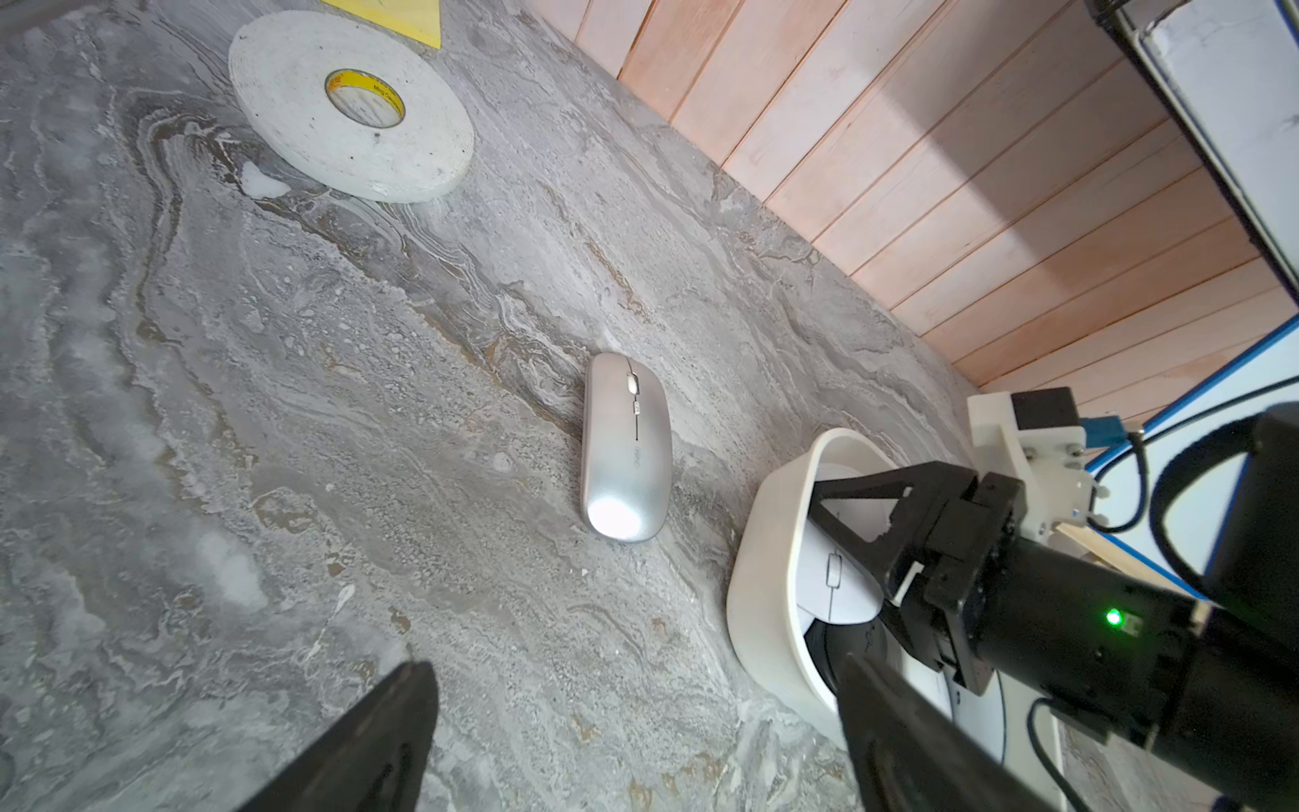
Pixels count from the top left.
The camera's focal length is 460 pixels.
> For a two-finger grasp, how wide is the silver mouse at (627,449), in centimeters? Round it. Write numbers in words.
five centimetres
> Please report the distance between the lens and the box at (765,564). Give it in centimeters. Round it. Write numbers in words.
twenty-five centimetres
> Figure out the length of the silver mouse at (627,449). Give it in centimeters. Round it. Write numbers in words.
ten centimetres
